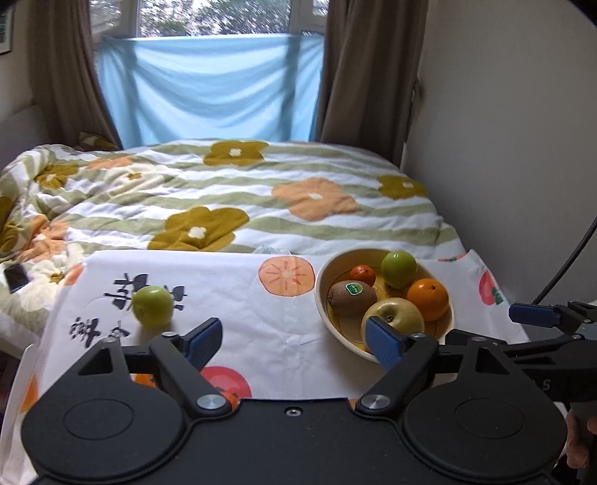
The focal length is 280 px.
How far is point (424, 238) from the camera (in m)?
0.79
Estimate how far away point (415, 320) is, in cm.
26.8
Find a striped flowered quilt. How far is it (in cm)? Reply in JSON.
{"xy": [69, 204], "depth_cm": 77.4}
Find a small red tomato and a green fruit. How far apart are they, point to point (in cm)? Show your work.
Small red tomato: pixel (363, 273), depth ≈ 36.4 cm
Green fruit: pixel (152, 302), depth ≈ 28.7 cm
Gap in the image plane ≈ 25.7 cm
Depth gap = 36.4 - 28.7 = 7.7 cm
Distance = sqrt(gap in the image plane^2 + depth gap^2) = sqrt(25.7^2 + 7.7^2) = 26.8 cm
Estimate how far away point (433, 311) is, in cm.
31.8
